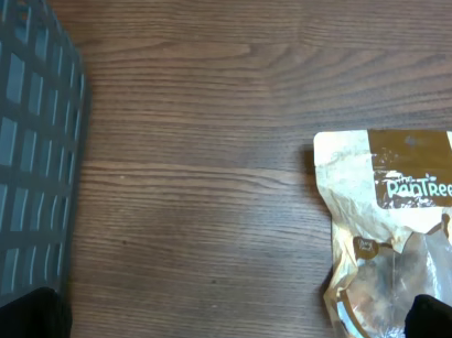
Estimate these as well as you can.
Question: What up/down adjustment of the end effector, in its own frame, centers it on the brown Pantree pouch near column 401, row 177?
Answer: Down by 0.044 m.

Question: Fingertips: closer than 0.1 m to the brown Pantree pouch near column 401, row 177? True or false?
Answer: False.

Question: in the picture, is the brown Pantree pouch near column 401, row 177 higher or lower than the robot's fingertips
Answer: Higher.

